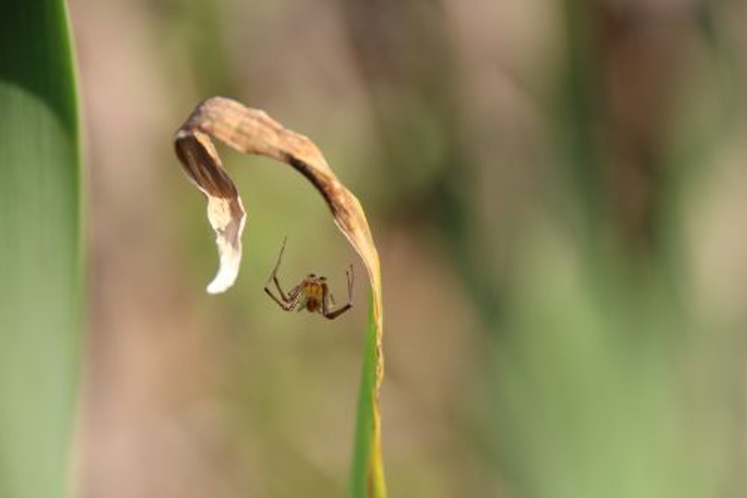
Estimate how far from the lens the dried curled leaf at pixel (232, 208) is. -> 0.380 metres.
In this picture, how far from the camera is the spot at (59, 187)? -> The depth is 0.342 metres.
is the spot at (18, 85) further away than 0.8 metres from cam -> No.
Give the 3D distance separating the spot at (18, 85) and the dried curled leaf at pixel (232, 208). -> Somewhere around 0.059 metres.
